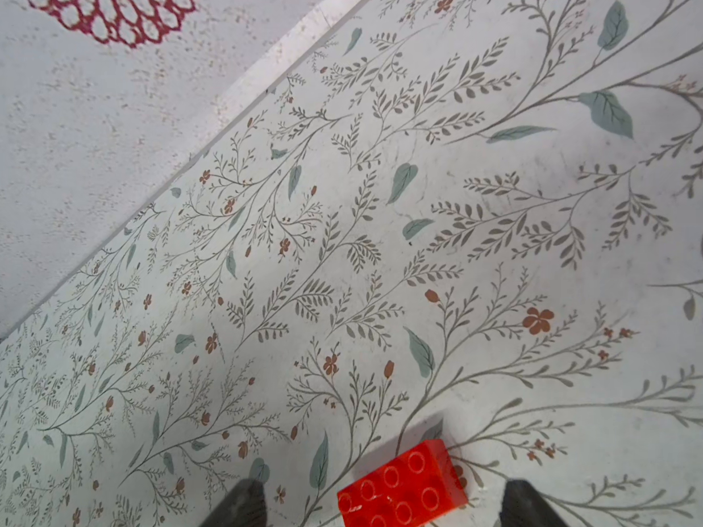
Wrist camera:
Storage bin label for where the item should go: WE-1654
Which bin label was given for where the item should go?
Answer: The item should go to the bin labelled WE-1654.
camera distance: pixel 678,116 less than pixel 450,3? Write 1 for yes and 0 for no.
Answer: 1
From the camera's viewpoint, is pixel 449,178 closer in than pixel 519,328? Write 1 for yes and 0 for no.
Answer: 0
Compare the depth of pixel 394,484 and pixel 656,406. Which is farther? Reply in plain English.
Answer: Probably pixel 394,484.
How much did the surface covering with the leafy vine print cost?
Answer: The photo doesn't show a price, so I can't tell what it cost.
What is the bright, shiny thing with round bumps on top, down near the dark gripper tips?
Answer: A red toy building brick
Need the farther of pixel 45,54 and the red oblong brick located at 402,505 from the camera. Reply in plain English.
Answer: Pixel 45,54 is more distant.
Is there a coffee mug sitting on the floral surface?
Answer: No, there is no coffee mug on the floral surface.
